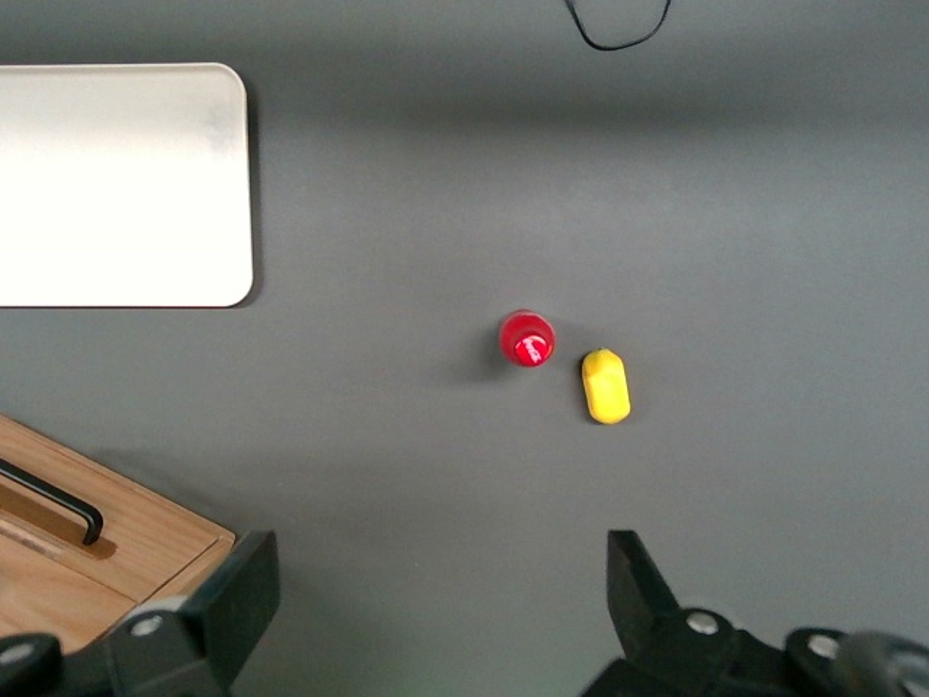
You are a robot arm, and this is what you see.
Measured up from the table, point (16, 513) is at 145 millimeters.
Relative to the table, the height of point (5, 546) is 171 millimeters.
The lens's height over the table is 636 millimeters.
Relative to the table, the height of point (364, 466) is 0 millimeters.
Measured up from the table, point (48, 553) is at 159 millimeters.
